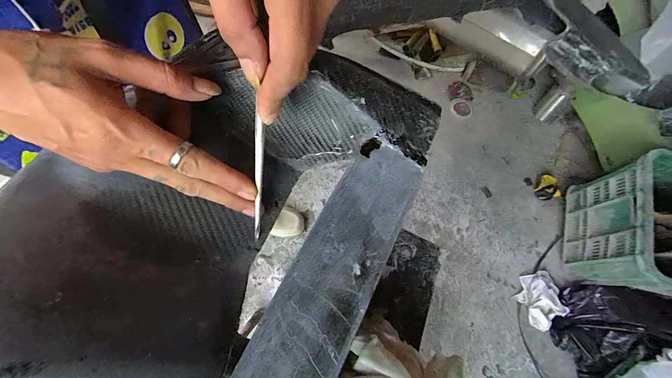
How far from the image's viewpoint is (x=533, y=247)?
1.055m

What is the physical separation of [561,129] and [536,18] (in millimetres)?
1024

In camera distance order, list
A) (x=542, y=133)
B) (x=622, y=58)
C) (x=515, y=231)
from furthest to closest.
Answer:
(x=542, y=133) > (x=515, y=231) > (x=622, y=58)

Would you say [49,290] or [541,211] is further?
[541,211]

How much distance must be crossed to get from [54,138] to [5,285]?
8.1cm

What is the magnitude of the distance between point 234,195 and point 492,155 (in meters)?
1.291

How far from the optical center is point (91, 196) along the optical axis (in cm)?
21.1

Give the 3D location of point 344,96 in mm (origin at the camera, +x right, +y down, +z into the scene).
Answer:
(6, -63, 209)

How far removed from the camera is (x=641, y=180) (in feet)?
2.675

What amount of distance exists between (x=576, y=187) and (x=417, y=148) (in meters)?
1.135

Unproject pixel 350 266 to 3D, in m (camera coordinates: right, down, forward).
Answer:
(0.008, 0.045, 0.179)

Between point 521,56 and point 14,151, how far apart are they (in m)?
1.449

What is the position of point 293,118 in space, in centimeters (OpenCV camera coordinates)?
(-3.2, -5.4, 23.2)

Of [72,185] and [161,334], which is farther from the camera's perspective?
[72,185]

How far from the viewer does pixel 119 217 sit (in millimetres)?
207

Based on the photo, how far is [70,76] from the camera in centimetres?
16.4

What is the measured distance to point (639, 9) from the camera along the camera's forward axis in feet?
4.072

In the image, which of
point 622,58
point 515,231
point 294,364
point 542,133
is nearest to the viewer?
point 294,364

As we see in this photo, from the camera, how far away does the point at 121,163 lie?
0.188 m

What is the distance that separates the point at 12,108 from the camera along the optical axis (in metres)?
0.162

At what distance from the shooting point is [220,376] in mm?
170

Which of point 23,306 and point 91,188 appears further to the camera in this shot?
point 91,188

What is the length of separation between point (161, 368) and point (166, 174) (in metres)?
0.113
